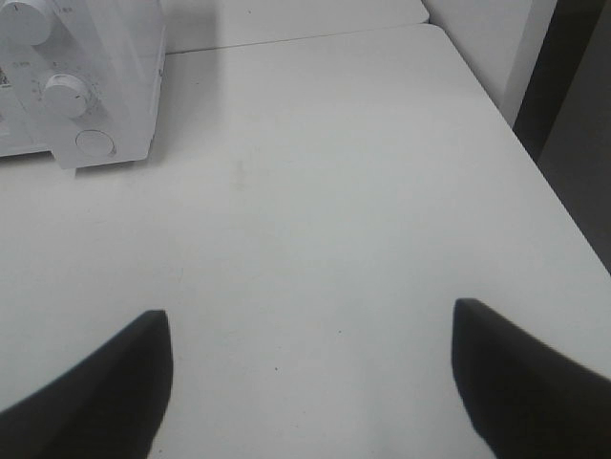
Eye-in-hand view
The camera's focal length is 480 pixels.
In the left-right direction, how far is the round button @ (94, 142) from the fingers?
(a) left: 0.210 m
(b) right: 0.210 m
a

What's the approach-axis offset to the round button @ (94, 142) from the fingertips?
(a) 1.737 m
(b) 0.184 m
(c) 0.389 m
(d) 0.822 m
c

